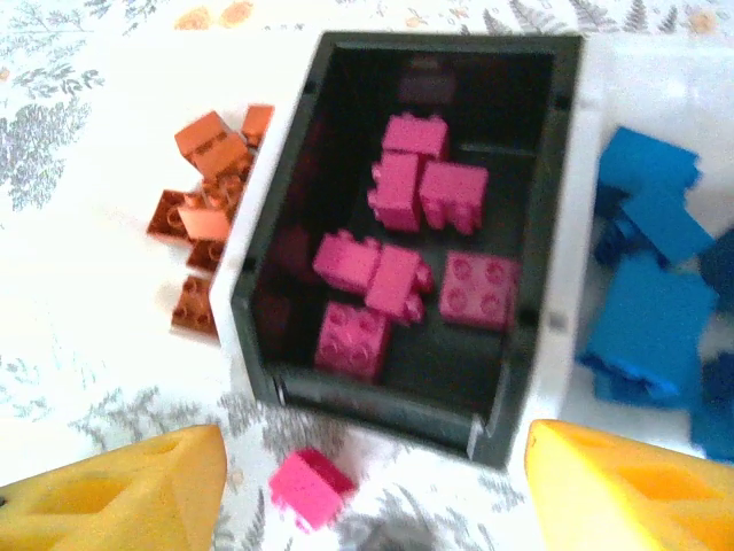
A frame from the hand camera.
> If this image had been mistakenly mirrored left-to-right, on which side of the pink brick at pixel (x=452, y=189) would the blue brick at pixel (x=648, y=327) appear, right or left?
left
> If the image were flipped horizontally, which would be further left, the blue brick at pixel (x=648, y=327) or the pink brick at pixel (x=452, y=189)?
the blue brick
